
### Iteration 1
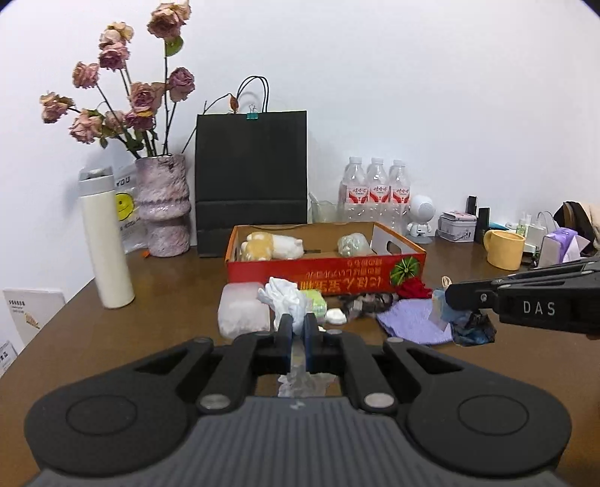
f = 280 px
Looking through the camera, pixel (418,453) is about 40mm away.

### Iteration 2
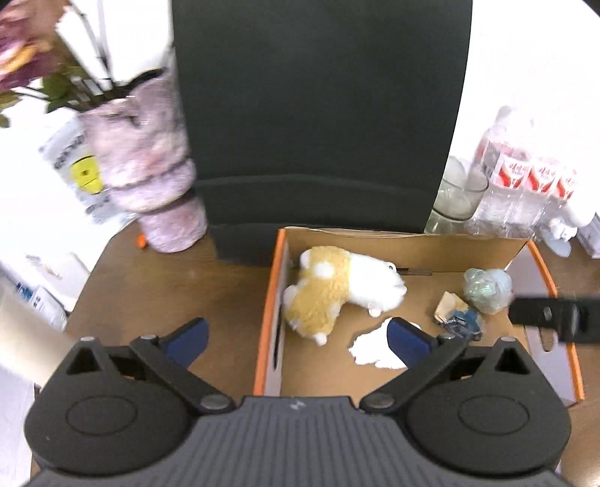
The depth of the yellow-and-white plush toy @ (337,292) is 278mm.
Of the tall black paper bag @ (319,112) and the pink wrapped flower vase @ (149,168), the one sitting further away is the pink wrapped flower vase.
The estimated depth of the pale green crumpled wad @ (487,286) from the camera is 269mm.
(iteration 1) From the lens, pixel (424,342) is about 310mm away.
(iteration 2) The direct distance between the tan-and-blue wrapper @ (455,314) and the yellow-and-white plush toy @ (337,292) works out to 140mm.

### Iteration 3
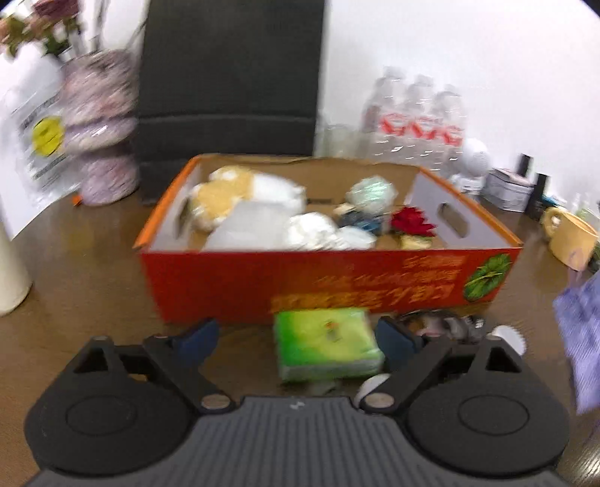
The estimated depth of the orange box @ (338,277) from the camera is 187mm.

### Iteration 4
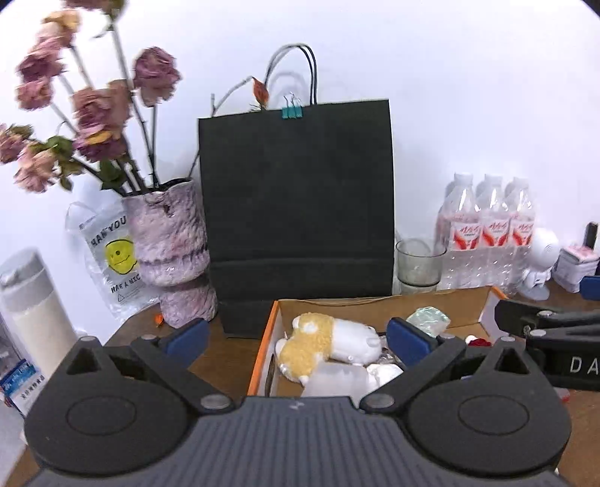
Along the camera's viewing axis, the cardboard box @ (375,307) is 373mm out.
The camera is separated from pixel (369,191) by 330mm.
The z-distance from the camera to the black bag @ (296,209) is 355mm.

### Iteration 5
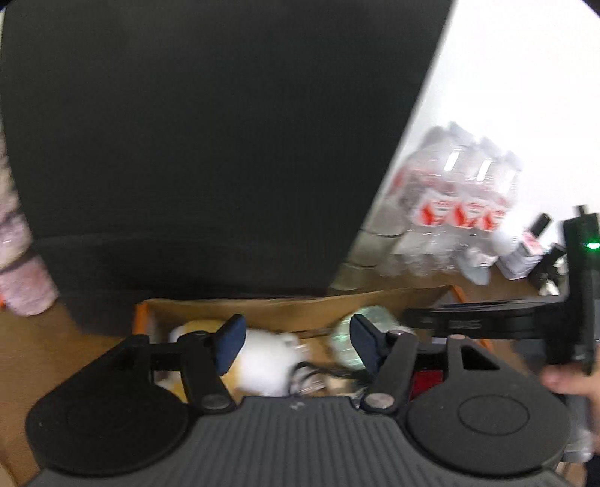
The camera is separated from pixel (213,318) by 221mm.
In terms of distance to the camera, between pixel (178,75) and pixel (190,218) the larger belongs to pixel (190,218).

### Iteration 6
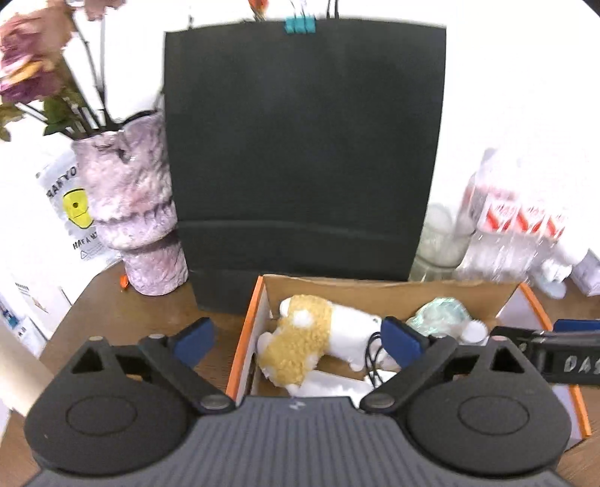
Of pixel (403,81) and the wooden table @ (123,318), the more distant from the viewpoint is the wooden table @ (123,318).
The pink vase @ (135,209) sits 276mm from the camera.
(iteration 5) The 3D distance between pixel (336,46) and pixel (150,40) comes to 92mm.
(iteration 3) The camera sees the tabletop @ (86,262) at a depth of 248mm.
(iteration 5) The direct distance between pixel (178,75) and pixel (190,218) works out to 91mm.
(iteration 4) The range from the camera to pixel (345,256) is 365mm.
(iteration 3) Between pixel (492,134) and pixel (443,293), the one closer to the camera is pixel (443,293).
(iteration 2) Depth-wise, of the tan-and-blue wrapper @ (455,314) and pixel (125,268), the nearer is the tan-and-blue wrapper @ (455,314).
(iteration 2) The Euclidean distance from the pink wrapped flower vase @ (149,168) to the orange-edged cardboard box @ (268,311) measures 203mm.
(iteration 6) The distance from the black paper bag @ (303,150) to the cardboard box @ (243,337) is 171mm.
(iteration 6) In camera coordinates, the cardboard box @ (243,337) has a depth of 231mm.
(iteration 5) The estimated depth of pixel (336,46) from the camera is 111mm.
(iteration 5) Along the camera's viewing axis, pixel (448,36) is 187mm out.
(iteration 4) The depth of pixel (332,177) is 334mm.
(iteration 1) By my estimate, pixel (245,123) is 568mm from the camera.
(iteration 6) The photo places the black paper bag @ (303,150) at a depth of 235mm.
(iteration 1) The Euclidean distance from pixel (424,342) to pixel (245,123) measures 548mm.
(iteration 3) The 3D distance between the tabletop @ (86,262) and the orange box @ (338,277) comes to 271mm.
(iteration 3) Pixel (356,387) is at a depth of 164mm.
